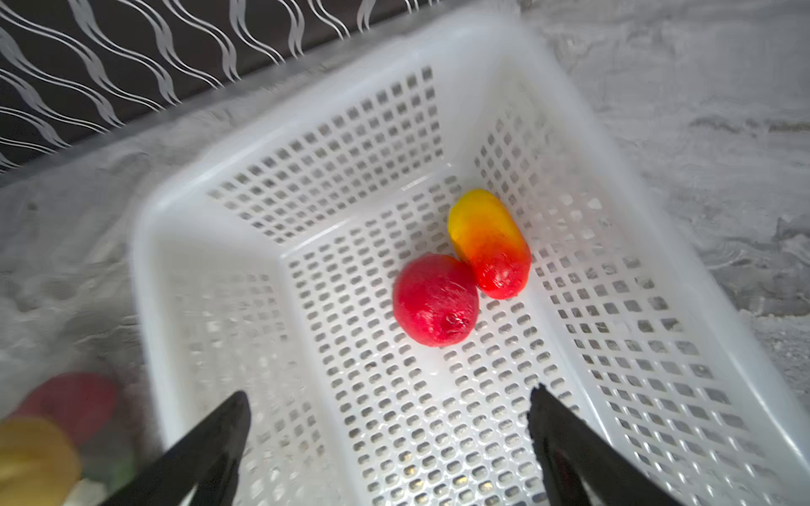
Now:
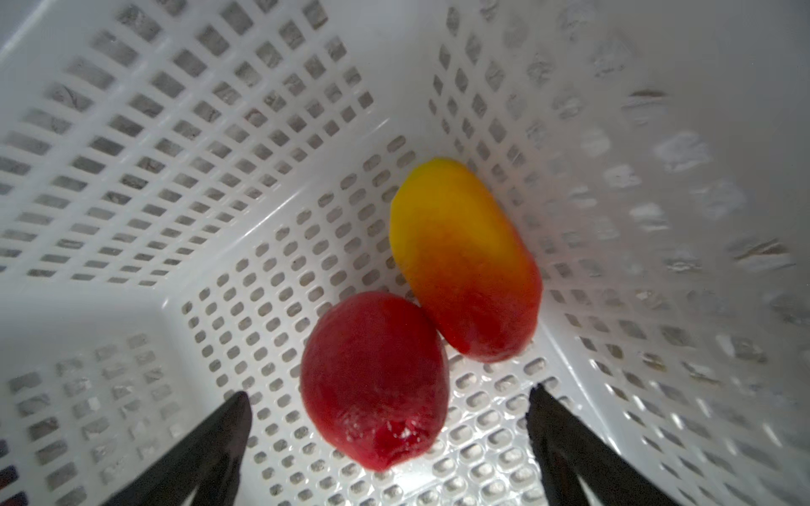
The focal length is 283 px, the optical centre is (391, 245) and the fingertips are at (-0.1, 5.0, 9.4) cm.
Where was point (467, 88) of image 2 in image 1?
[501, 155]
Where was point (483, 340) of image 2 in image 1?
[500, 281]
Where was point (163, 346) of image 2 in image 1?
[276, 284]
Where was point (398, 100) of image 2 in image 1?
[456, 155]
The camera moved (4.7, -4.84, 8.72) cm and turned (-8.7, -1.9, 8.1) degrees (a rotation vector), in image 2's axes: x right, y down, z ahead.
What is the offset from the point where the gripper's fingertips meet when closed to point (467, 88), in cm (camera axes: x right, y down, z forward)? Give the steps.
In image 1: (501, 155)
Lens distortion: small
Without the rotation = (501, 155) rotated by (8.7, 1.9, -8.1) degrees = (502, 86)
Shift in x = 502 − 467 = 35 px
Pixels from centre = 502 − 391 = 111 px
Depth = (focal length × move right − pixels from centre × move ahead) / shift = (283 × 4.7 − 111 × 8.72) / 35 = (1330.1 − 967.92) / 35 = 362.18 / 35 = 10.3 cm
Right of the camera ≈ 2.8 cm
Down from the camera ≈ -5.4 cm
Offset = (right, down, depth) − fingertips = (2.8, -5.4, 10.3) − (-0.1, 5.0, 9.4) = (2.9, -10.4, 0.9) cm
Between the fingers? no
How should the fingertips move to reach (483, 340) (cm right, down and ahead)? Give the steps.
In image 1: (500, 281)
Lens distortion: small
Without the rotation = (500, 281) rotated by (8.7, 1.9, -8.1) degrees = (511, 222)
Shift in y = 222 − 340 = -118 px
Pixels from centre = 222 − 245 = -23 px
Depth = (focal length × move down − pixels from centre × move ahead) / shift = (283 × (-4.84) − (-23) × 8.72) / (-118) = (-1369.72 − (-200.56)) / (-118) = -1169.16 / (-118) = 9.9 cm
Right of the camera ≈ 3.2 cm
Down from the camera ≈ 3.1 cm
Offset = (right, down, depth) − fingertips = (3.2, 3.1, 9.9) − (-0.1, 5.0, 9.4) = (3.3, -1.9, 0.5) cm
Between the fingers? maybe
